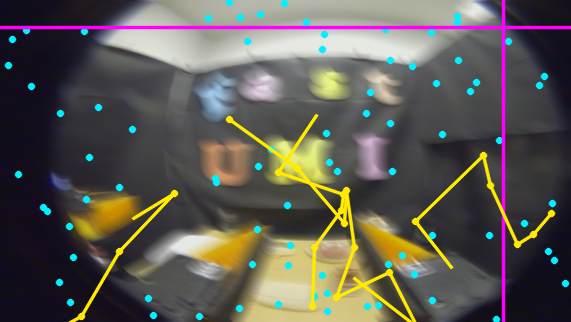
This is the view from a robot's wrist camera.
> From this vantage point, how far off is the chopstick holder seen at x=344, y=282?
41.0 cm
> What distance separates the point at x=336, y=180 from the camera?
102.0 cm
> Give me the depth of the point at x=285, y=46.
118.1 cm
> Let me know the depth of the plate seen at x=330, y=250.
71.6 cm
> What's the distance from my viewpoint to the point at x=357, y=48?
108.6 cm
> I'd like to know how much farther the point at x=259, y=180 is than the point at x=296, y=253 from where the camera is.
34.9 cm
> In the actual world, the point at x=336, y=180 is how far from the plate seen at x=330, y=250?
48.3 cm
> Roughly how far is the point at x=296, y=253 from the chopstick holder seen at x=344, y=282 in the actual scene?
36.3 cm
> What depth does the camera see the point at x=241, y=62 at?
110.6 cm
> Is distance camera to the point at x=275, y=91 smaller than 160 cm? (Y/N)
Y
